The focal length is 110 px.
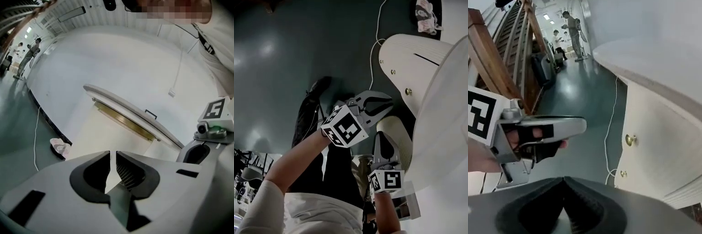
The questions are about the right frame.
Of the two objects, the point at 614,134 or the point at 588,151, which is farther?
the point at 614,134

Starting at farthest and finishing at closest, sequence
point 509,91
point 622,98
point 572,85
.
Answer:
point 572,85 → point 622,98 → point 509,91

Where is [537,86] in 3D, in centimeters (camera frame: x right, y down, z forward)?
(-86.2, -58.7, 179.9)

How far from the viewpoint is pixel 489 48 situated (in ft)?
1.64

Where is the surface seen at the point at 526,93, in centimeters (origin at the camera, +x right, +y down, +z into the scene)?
(-79.3, -34.1, 129.4)

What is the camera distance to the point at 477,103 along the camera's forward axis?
0.290 feet

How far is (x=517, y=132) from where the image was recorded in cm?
12.7

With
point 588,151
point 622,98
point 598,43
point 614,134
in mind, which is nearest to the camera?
point 588,151

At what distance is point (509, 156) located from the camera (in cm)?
11.4

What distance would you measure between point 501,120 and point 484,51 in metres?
0.82

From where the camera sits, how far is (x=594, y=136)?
1034mm

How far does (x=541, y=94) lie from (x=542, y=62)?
0.65m

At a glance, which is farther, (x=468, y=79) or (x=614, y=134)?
(x=468, y=79)

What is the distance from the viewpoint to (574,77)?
94.40 inches

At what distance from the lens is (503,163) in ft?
0.41

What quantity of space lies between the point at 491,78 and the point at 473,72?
1.88m

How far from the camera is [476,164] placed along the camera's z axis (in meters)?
0.11

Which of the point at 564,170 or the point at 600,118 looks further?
the point at 600,118

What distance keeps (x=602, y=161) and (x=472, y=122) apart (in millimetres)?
857

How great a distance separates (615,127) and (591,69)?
202.2 centimetres

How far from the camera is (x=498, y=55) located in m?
0.59

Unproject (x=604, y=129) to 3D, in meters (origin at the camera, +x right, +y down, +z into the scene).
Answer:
(0.200, 0.126, 1.081)

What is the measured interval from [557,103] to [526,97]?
48.2 cm
